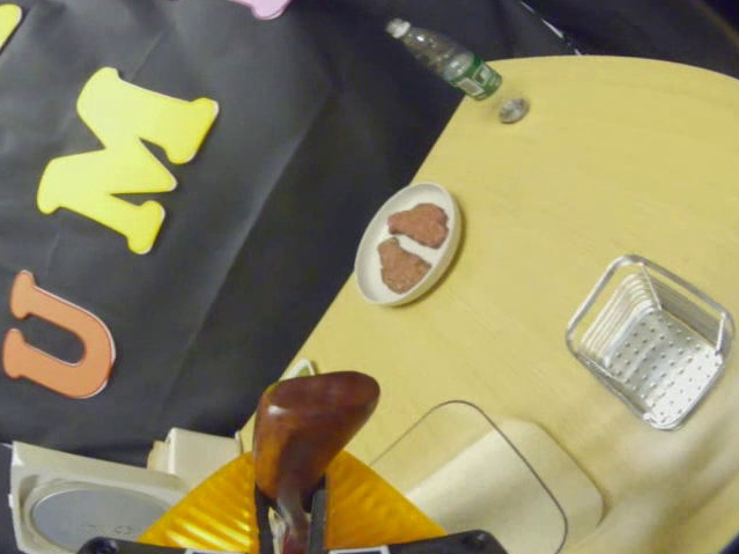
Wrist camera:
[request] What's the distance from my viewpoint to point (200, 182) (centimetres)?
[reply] 63.8 cm
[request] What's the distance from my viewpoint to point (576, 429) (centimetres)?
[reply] 24.8 cm
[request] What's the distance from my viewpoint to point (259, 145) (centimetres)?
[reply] 64.0 cm
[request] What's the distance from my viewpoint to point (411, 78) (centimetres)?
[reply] 66.8 cm
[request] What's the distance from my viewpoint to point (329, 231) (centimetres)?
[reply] 73.8 cm
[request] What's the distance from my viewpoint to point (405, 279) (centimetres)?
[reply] 53.3 cm
